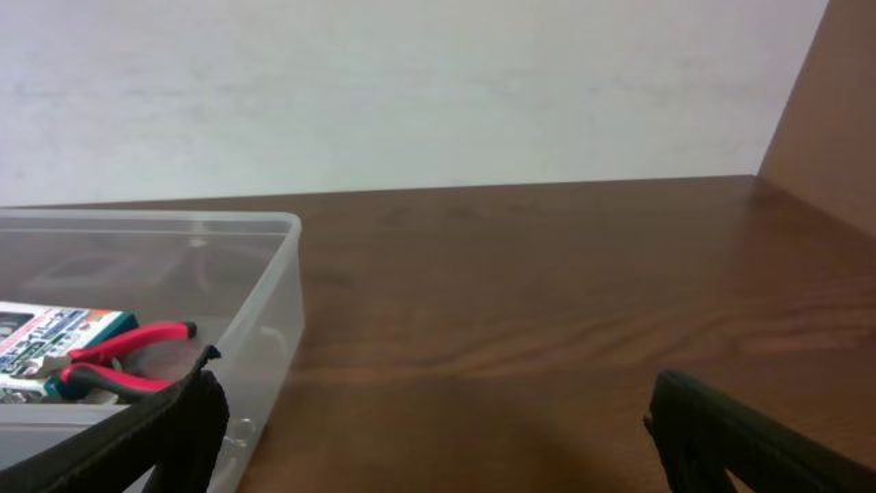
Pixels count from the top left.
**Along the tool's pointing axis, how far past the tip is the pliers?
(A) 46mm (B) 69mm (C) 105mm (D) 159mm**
(D)

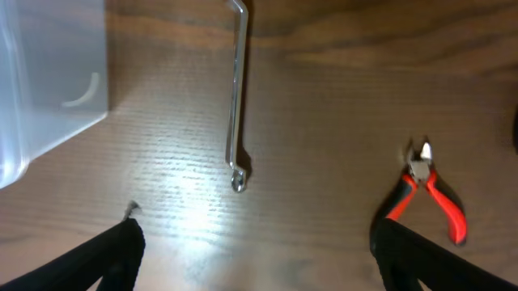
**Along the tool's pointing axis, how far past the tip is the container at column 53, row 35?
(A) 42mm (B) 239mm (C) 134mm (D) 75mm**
(C)

